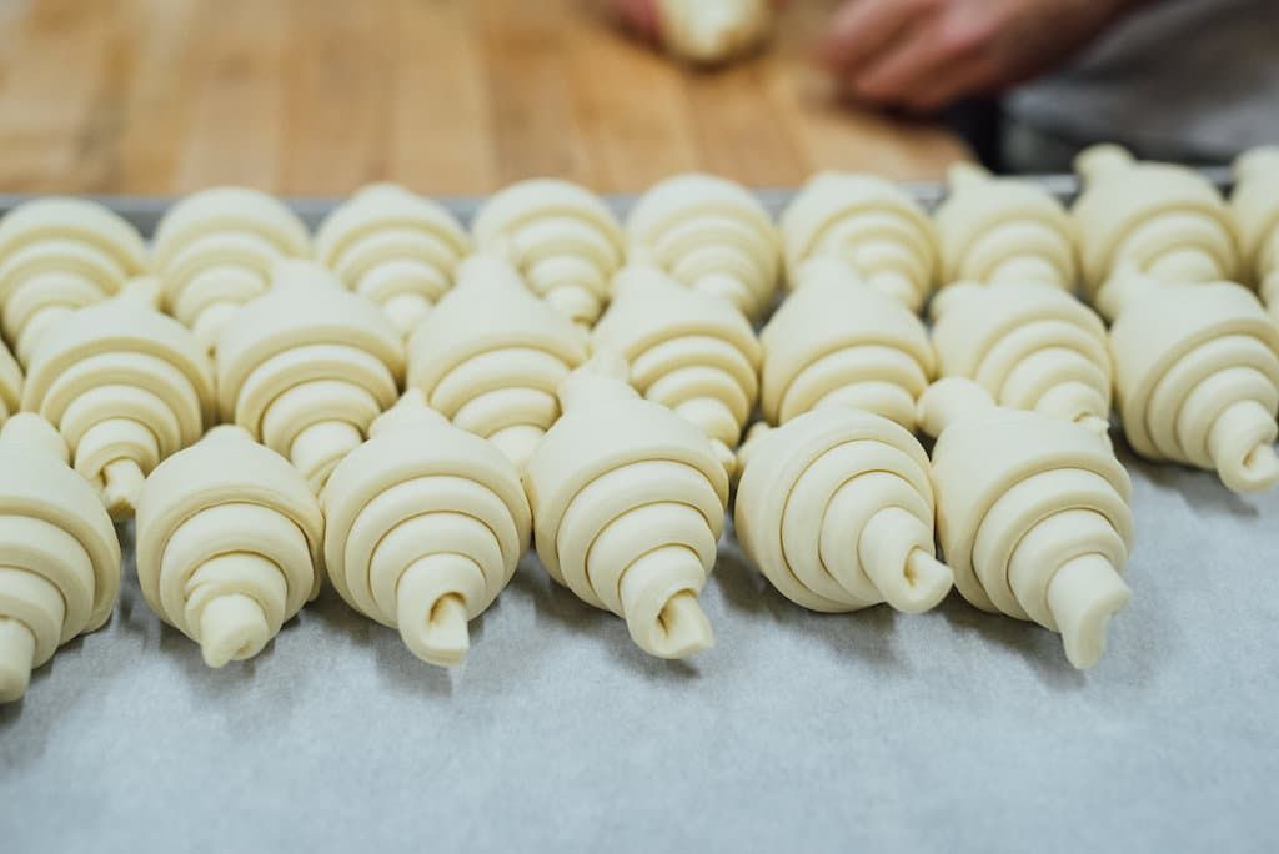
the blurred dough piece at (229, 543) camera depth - 55 cm
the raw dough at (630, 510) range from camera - 56 cm
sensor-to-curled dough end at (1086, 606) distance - 54 cm
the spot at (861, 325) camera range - 63 cm
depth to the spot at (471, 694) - 56 cm
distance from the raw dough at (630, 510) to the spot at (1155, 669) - 16 cm
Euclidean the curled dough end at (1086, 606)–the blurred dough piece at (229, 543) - 24 cm
